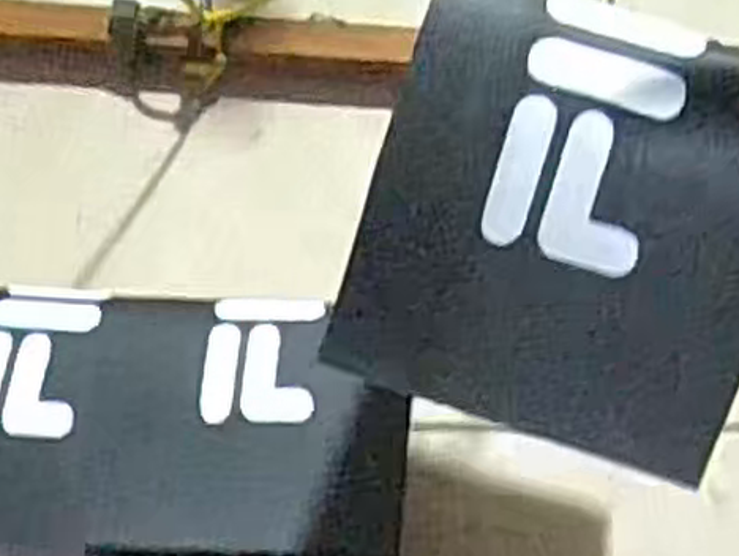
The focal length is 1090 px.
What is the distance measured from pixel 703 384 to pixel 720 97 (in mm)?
105

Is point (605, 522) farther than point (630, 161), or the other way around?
point (605, 522)

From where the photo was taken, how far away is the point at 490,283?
1.316ft

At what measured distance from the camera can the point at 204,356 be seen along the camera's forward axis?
58.0 centimetres

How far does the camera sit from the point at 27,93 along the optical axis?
747 millimetres

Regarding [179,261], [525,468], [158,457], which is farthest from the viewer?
[179,261]

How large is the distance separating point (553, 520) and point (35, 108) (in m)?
0.432

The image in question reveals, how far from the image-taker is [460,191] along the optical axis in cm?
40.0

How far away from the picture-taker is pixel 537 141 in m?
0.391

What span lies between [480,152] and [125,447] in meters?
0.272

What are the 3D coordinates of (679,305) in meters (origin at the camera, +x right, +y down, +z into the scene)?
(0.112, 0.010, 0.390)

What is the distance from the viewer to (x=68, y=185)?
0.721 m

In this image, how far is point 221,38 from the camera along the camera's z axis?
27.52 inches

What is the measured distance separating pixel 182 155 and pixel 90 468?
0.238m

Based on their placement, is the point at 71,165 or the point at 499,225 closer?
the point at 499,225

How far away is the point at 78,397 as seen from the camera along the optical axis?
1.903 feet

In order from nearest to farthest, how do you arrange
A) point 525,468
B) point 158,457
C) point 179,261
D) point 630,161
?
point 630,161
point 158,457
point 525,468
point 179,261

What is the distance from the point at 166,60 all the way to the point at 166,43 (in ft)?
0.043

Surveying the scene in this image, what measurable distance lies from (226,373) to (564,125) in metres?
0.258

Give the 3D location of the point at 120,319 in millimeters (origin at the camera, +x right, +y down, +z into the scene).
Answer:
(-134, 23, 597)

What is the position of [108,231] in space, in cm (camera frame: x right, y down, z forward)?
(-16.8, -3.0, 71.2)

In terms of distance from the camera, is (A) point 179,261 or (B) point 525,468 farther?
(A) point 179,261

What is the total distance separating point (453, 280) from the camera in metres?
0.404
